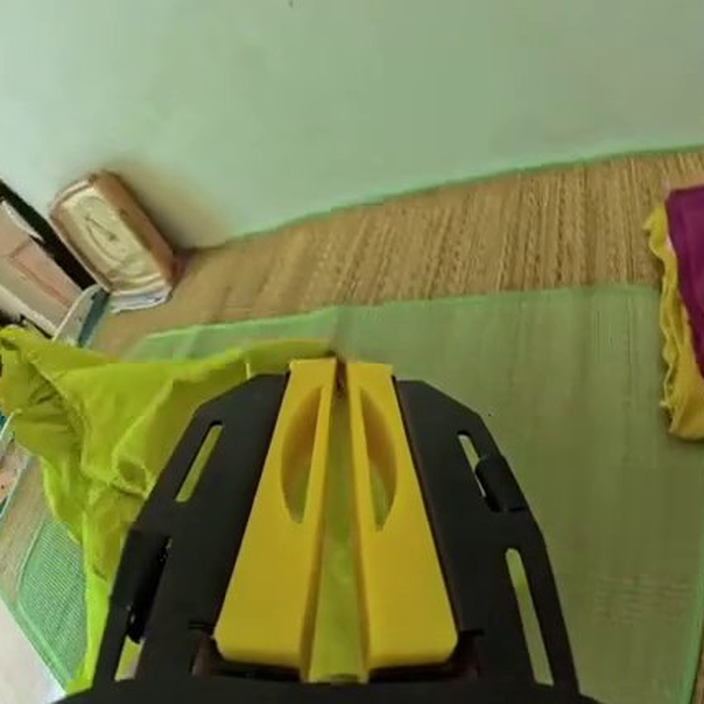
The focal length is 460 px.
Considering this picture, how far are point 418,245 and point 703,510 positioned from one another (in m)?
0.469

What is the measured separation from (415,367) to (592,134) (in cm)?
38.6

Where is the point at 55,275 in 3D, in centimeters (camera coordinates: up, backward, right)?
(31.8, -159.7, -117.7)

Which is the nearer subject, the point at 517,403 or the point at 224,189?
the point at 517,403

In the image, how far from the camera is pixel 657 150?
49.2 centimetres

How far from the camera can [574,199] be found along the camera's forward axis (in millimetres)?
526

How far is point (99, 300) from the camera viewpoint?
1165mm

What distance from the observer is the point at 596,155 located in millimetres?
540

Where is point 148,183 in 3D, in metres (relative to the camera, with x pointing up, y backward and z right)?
(0.351, -0.862, -0.415)

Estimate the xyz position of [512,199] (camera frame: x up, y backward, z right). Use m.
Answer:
(0.204, -0.579, 0.214)

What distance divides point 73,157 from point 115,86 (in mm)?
273

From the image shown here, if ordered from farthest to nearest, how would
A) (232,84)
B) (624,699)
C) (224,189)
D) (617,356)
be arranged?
(224,189), (232,84), (617,356), (624,699)

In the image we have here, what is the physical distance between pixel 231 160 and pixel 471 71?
437mm

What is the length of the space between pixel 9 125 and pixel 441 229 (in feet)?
3.220

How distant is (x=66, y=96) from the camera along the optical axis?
2.307 ft

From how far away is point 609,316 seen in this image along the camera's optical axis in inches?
16.35

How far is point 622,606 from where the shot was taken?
0.908 feet

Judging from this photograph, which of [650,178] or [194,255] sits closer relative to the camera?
[650,178]

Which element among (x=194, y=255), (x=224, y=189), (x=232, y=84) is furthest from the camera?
(x=194, y=255)

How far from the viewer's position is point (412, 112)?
0.586 metres

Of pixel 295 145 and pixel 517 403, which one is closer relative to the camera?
pixel 517 403

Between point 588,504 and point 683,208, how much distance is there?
1.034 feet

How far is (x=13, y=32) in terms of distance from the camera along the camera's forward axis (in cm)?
58.4
